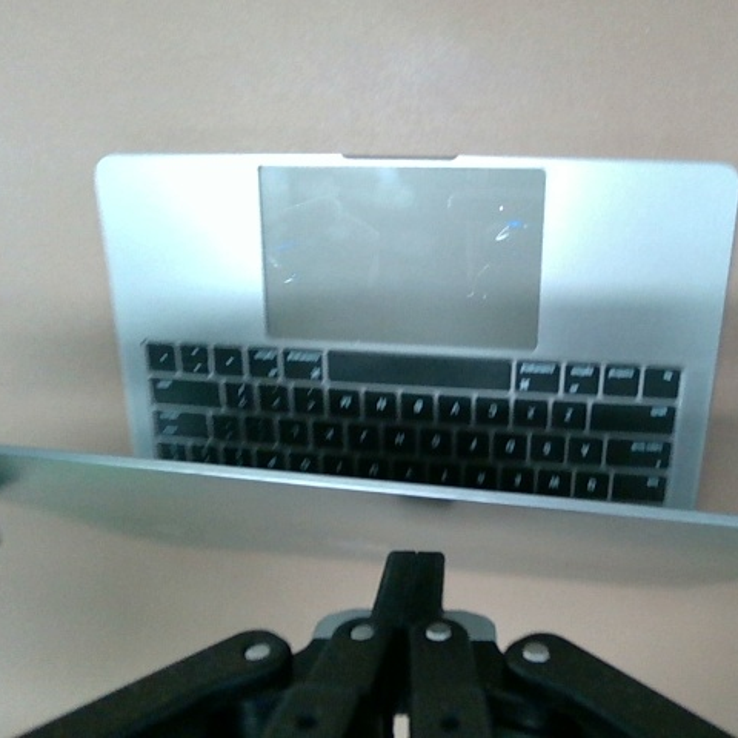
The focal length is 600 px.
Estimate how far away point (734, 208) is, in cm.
26.2
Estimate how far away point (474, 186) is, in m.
0.27
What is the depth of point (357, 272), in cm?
28.8
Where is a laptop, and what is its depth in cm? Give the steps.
Pixel: (475, 326)
Endpoints: (116, 321), (719, 337)
Apparent size = sqrt((719 - 116)**2 + (337 - 321)**2) = 603 px
Real size ~ 30.3 cm
Distance from the camera = focal length * real size / apparent size = 600 * 30.3 / 603 = 30.1 cm
